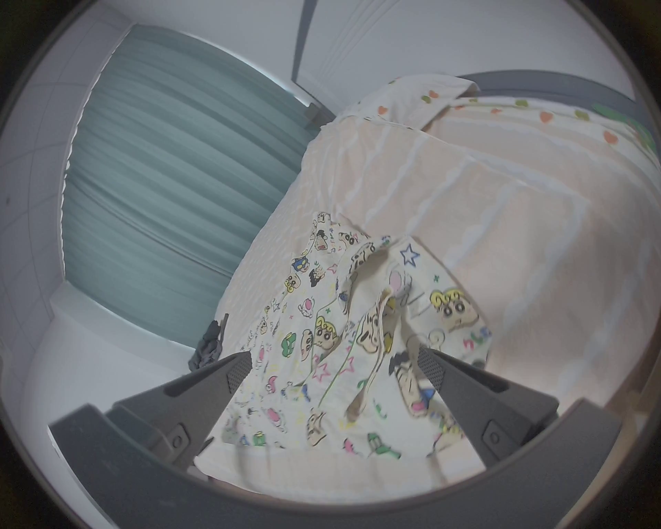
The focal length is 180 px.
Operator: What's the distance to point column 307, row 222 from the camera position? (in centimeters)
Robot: Approximately 51.2 cm.
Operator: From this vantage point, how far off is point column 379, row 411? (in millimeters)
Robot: Approximately 122 mm.
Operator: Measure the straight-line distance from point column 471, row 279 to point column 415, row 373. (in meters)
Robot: Approximately 0.095 m.
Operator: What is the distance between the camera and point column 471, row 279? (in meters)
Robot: Approximately 0.134 m.
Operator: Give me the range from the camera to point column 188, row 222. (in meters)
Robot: Approximately 1.359 m.
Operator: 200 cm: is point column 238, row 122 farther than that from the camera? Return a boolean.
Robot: False
